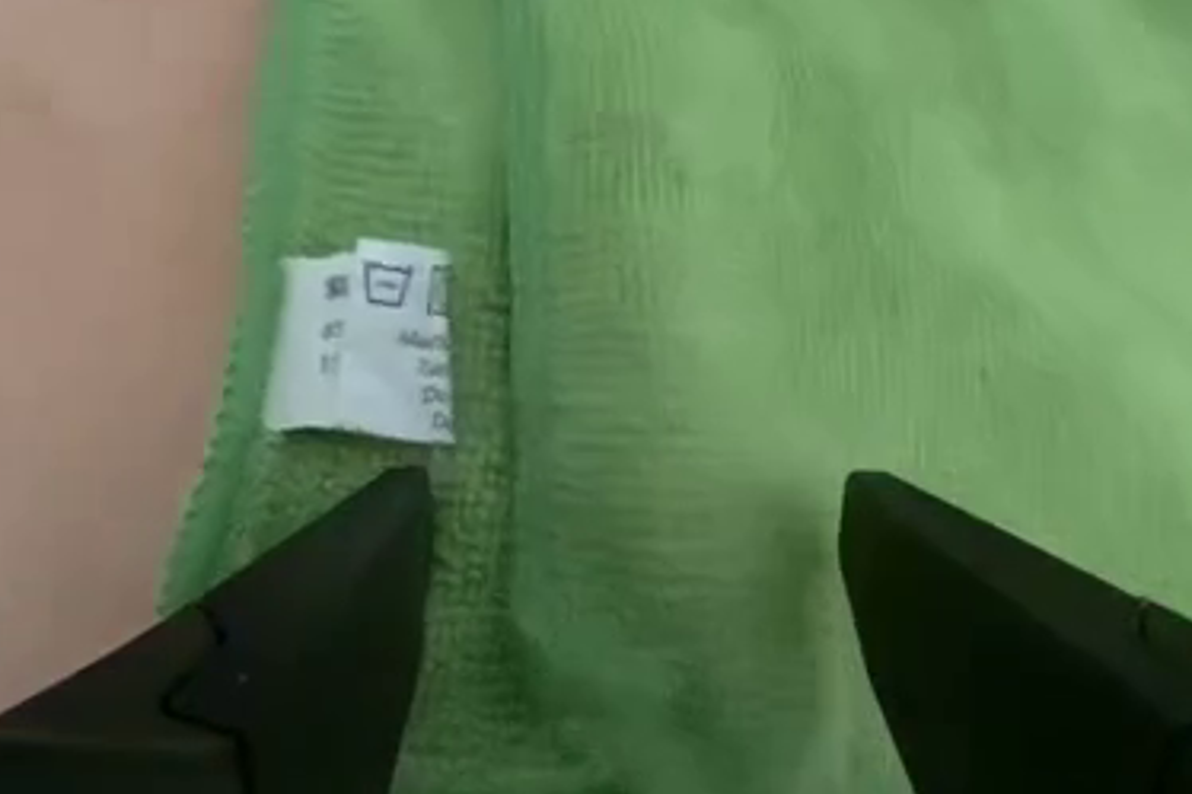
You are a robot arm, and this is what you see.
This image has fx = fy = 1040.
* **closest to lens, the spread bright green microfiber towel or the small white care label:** The small white care label
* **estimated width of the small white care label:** 0.7 in
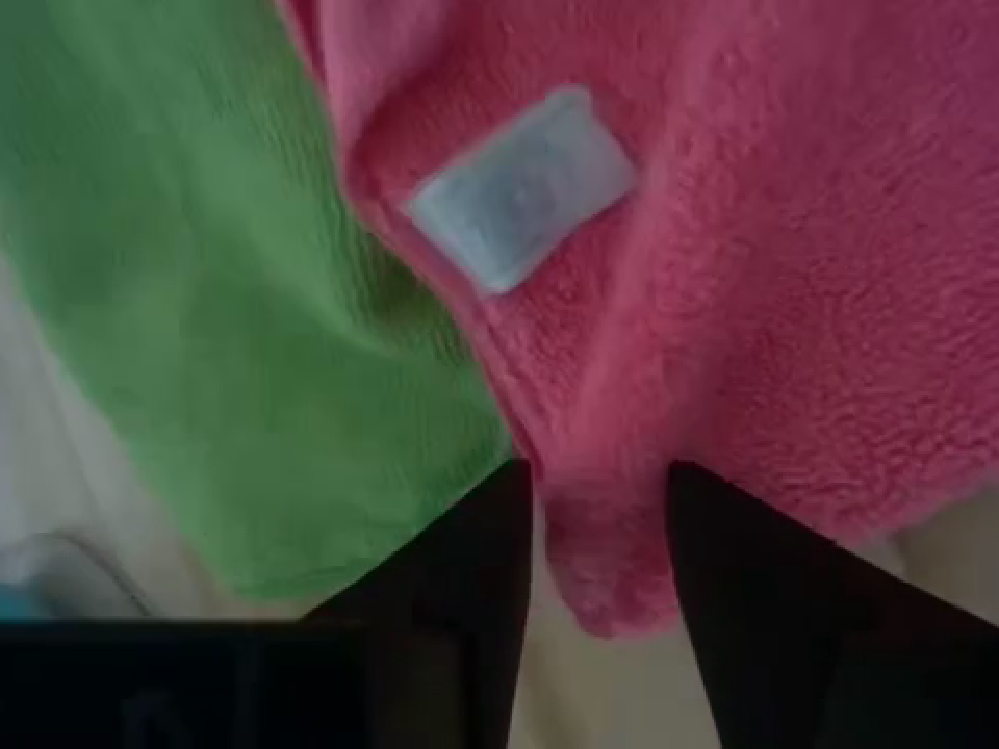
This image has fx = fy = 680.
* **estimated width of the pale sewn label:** 0.8 in
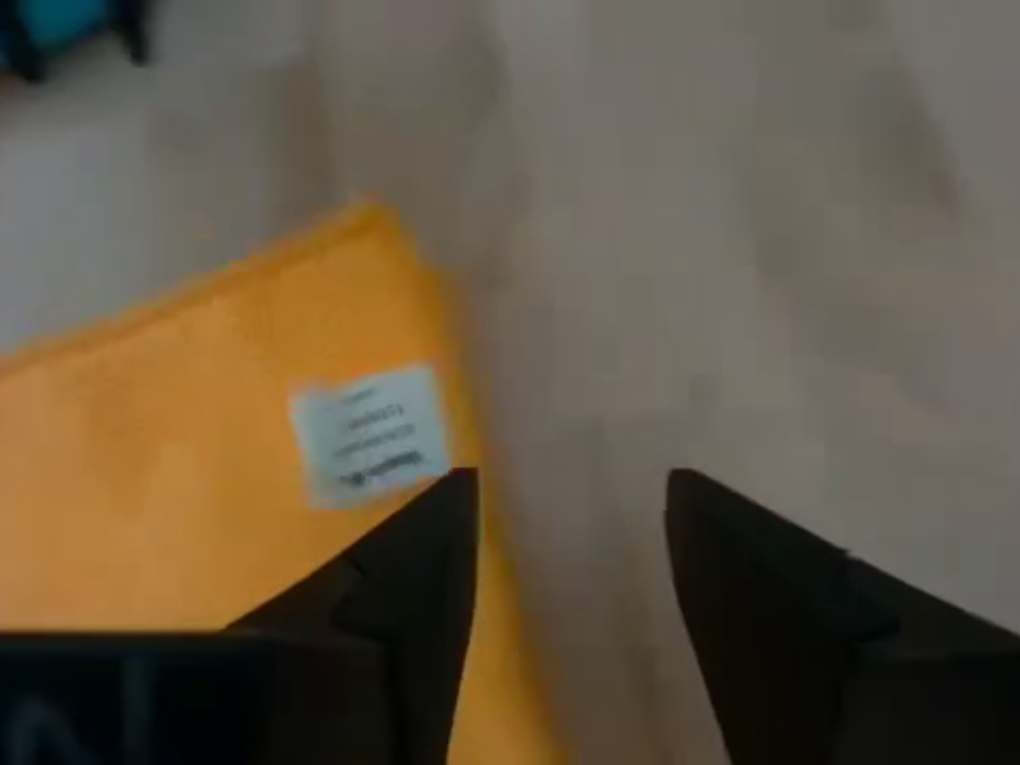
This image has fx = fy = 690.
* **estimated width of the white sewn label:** 1.2 in
